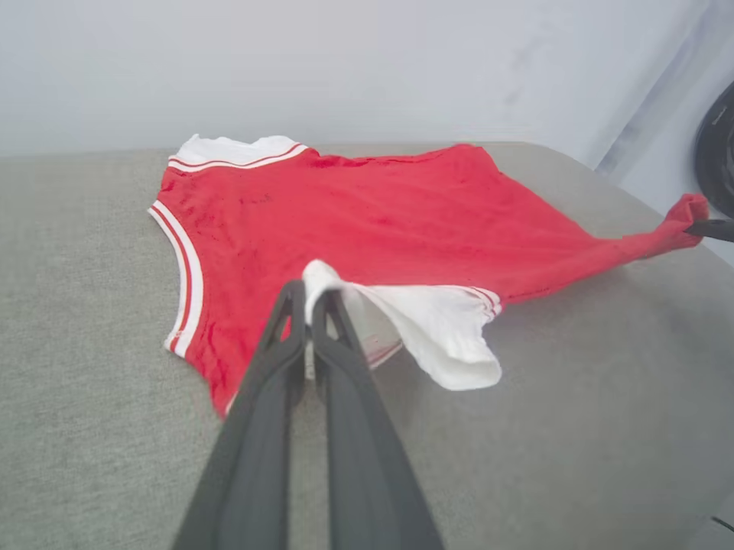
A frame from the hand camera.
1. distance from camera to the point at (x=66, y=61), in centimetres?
about 45.5 centimetres
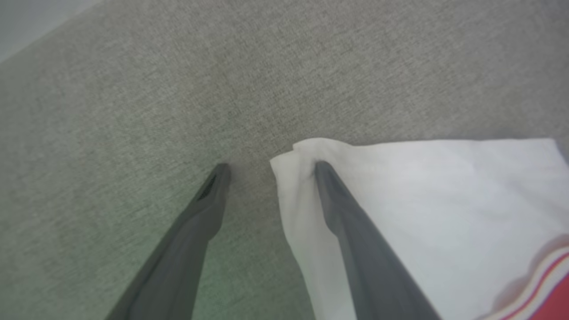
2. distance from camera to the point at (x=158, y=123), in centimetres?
about 9.6 centimetres
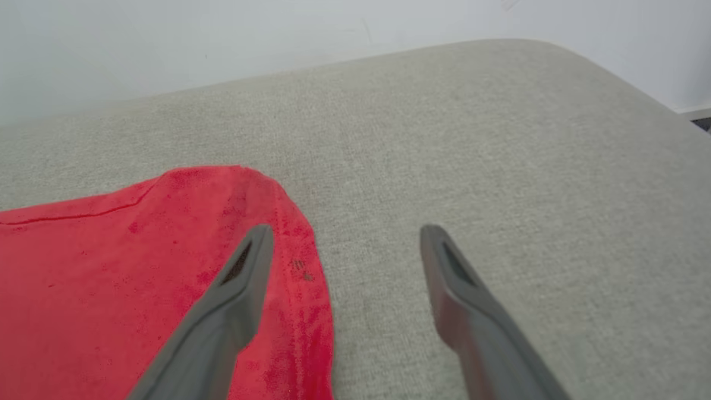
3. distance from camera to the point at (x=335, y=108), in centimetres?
about 29.0 centimetres
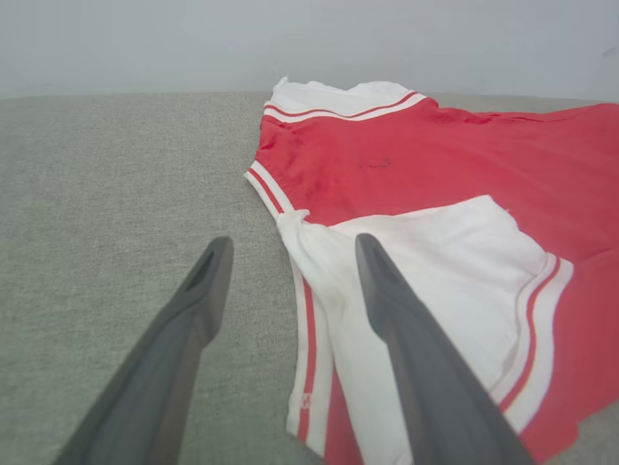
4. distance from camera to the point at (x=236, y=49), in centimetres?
about 45.7 centimetres
